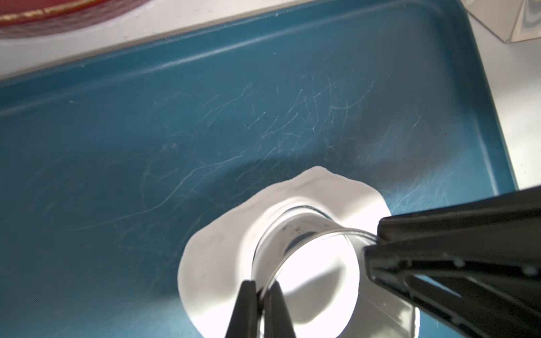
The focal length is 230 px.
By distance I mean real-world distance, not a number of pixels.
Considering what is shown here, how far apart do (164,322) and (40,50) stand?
0.478ft

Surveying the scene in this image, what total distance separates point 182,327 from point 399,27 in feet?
0.744

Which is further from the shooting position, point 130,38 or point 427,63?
point 427,63

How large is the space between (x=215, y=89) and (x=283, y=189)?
0.222 feet

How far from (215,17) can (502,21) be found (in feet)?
0.774

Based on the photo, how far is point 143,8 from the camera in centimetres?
12.0

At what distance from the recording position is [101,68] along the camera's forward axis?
0.111m

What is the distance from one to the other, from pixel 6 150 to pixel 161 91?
0.074 metres

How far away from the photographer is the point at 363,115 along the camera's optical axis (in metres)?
0.153

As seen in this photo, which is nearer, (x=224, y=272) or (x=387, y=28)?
(x=224, y=272)

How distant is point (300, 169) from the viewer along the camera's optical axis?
0.143 meters

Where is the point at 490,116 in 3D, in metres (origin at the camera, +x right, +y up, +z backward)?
(0.167, 0.038, -0.176)

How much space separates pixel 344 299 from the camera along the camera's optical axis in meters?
0.123

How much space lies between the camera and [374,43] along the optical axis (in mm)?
155

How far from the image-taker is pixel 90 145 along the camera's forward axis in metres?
0.112

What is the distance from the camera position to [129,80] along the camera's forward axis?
0.117m

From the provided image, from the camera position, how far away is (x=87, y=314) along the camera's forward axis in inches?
4.46

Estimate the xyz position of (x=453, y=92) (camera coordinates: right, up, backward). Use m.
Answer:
(0.137, 0.054, -0.172)

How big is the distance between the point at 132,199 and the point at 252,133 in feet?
0.237

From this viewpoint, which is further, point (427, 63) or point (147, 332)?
point (427, 63)

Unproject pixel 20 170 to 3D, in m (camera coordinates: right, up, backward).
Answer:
(-0.119, 0.000, -0.105)
